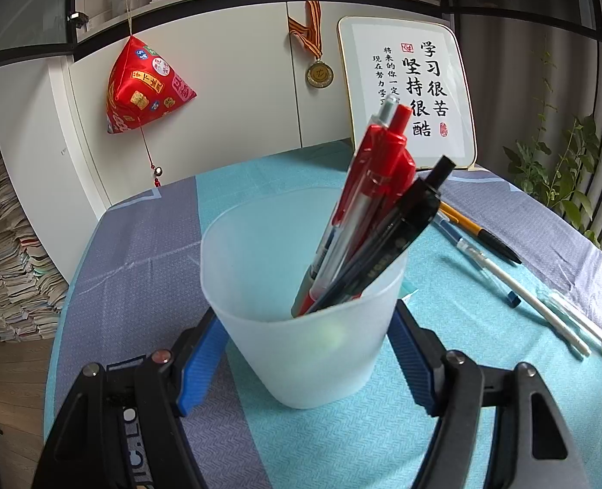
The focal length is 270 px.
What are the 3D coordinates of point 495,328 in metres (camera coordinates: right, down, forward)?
(0.136, 0.060, 0.142)

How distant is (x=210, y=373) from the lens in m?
0.087

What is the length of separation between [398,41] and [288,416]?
43.9 centimetres

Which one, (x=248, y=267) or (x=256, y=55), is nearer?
(x=248, y=267)

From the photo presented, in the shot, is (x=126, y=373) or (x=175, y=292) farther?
(x=175, y=292)

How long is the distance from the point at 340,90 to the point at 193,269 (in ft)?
1.856

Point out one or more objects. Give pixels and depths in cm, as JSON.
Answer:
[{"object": "red pouch", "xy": [142, 87], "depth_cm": 32.9}, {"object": "frosted plastic cup", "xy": [310, 358], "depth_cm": 8.2}]

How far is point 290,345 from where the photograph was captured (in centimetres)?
7.4

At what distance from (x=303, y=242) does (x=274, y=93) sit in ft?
1.748

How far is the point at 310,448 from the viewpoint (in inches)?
4.22

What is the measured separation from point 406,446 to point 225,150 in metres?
0.620

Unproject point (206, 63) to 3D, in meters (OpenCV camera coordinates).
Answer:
(-0.205, -0.381, 0.440)

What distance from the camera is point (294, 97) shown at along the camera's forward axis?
55.2 centimetres

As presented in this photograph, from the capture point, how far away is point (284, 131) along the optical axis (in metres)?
0.598

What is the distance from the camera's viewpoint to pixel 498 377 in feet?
0.201

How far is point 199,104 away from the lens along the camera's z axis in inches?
19.33

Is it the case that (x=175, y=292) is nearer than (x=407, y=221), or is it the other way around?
(x=407, y=221)

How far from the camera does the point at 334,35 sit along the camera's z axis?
0.480 metres
